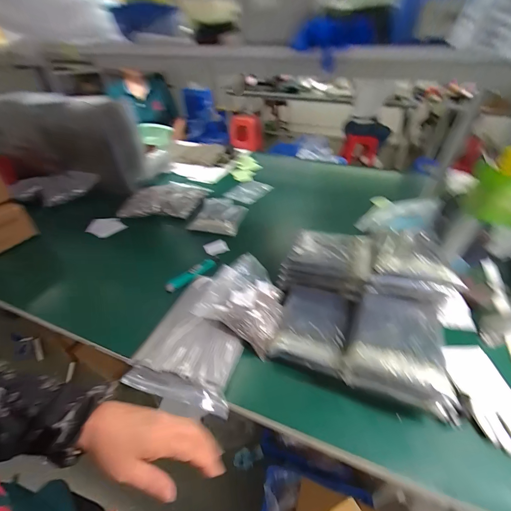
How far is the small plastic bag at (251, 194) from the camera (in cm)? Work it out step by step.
Endpoints: (223, 195), (273, 188)
True span ≈ 21.1 cm
Span in the image = √((273 - 223)² + (195 - 188)²) = 50 px
Focal length ≈ 270 px
Distance from the camera = focal length × true span / span in the image = 270 × 21.1 / 50 = 113.9 cm
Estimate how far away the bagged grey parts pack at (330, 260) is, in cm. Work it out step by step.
Endpoints: (282, 261), (370, 274)
True span ≈ 21.4 cm
Span in the image = √((370 - 282)² + (274 - 261)²) = 89 px
Distance from the camera = focal length × true span / span in the image = 270 × 21.4 / 89 = 64.9 cm
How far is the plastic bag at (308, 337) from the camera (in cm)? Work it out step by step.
Endpoints: (325, 291), (302, 366)
True span ≈ 16.8 cm
Span in the image = √((325 - 302)² + (366 - 291)²) = 78 px
Distance from the camera = focal length × true span / span in the image = 270 × 16.8 / 78 = 58.2 cm
